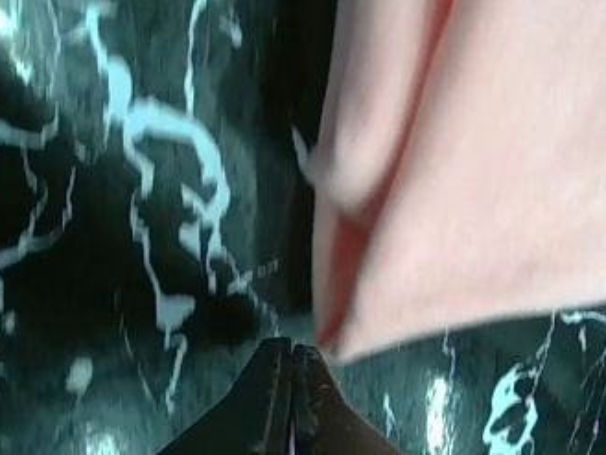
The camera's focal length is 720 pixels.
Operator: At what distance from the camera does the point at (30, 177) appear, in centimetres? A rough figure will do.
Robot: 11
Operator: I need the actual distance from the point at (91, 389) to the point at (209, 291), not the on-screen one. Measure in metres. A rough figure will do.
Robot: 0.03
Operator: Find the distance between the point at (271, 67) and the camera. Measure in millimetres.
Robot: 129
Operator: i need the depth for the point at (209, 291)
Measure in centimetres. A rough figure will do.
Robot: 14
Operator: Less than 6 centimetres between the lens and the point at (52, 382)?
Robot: No
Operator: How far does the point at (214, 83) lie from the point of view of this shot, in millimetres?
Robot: 124
